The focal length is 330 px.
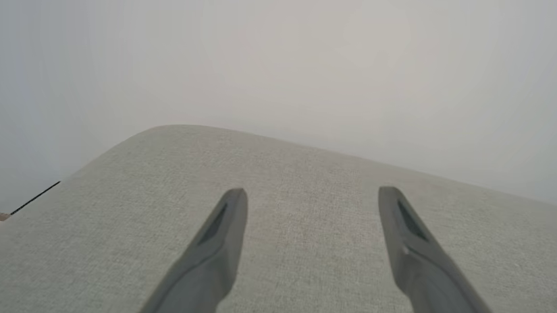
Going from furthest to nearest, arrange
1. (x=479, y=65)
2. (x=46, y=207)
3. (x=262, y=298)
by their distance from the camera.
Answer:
(x=479, y=65)
(x=46, y=207)
(x=262, y=298)

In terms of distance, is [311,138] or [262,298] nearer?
[262,298]

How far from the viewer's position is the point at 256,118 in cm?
61.2

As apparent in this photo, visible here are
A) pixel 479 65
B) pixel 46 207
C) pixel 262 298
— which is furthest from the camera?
pixel 479 65

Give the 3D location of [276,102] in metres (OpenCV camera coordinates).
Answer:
(-0.003, -0.095, 0.590)

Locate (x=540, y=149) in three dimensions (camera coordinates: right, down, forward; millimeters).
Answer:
(468, -11, 539)

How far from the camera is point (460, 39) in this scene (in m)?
0.479

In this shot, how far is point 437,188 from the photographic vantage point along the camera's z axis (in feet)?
1.228

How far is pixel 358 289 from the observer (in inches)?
9.69

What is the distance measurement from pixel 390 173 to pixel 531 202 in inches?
6.75

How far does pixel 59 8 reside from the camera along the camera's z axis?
0.576 meters

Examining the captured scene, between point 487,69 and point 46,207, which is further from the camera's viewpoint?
point 487,69

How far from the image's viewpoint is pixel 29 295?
0.239 m

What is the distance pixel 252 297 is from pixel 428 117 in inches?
17.71

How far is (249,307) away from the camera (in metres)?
0.233

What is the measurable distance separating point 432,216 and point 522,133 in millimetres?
355

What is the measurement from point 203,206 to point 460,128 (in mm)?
460

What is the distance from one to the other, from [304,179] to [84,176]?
0.756 ft

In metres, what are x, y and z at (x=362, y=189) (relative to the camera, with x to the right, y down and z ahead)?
(0.094, 0.036, 0.363)

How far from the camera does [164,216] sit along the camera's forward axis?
1.021 ft

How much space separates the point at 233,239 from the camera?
3.45 inches

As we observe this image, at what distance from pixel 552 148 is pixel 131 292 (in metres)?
0.665
